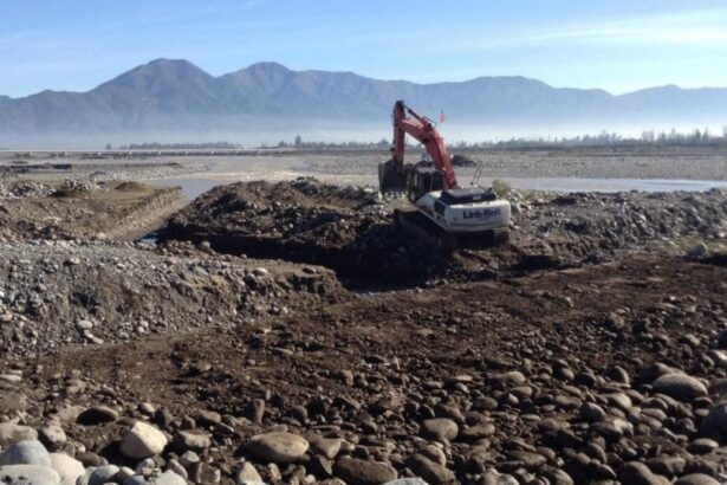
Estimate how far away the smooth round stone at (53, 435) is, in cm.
814.1
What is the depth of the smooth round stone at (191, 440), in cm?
843.8
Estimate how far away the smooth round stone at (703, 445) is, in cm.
910.2
